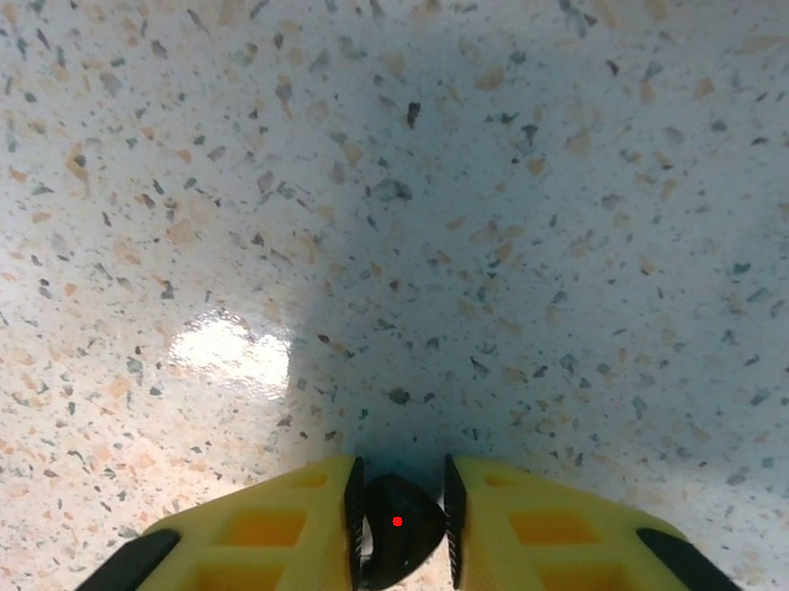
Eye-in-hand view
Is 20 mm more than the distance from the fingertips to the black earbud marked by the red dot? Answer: yes
